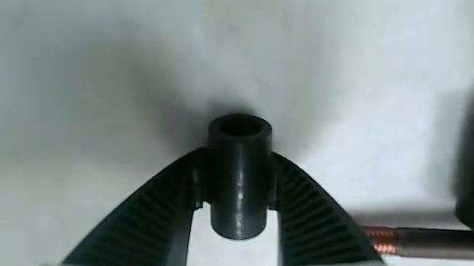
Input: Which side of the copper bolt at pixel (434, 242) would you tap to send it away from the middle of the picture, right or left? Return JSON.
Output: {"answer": "left"}
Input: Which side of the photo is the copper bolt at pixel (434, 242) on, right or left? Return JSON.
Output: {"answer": "right"}
